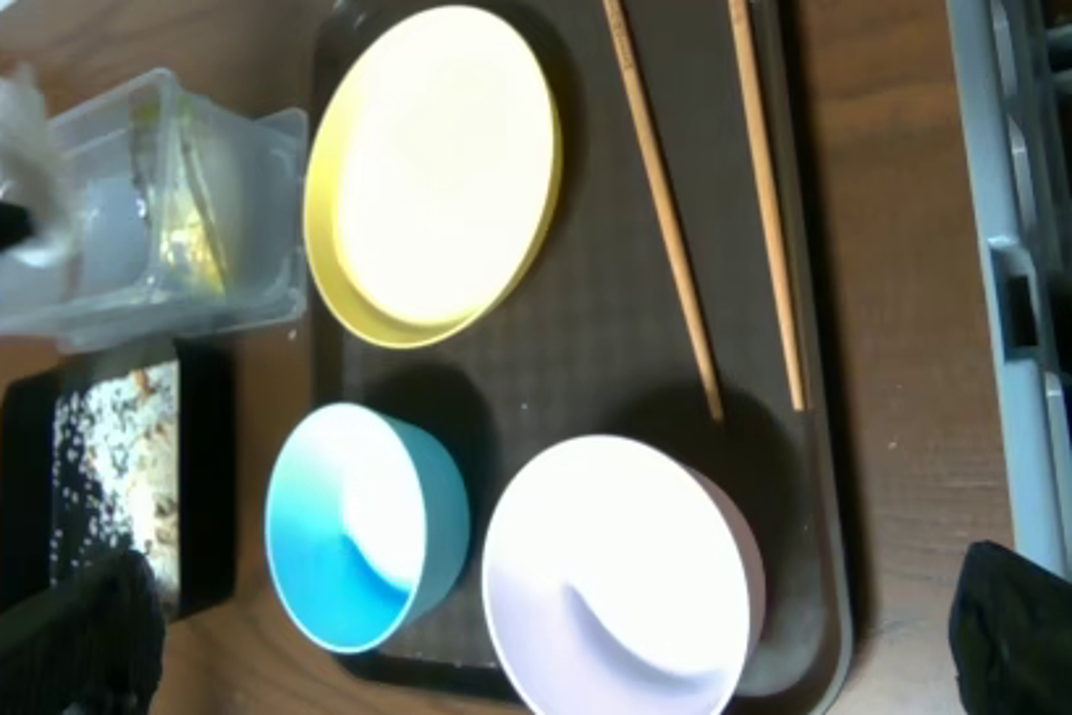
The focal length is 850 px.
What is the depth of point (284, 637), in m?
0.507
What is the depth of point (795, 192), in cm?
33.7
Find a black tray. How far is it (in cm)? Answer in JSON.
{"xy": [567, 367], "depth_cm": 40.3}
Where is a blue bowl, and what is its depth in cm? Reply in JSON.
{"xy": [370, 514], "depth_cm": 46.9}
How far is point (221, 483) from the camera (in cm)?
54.6
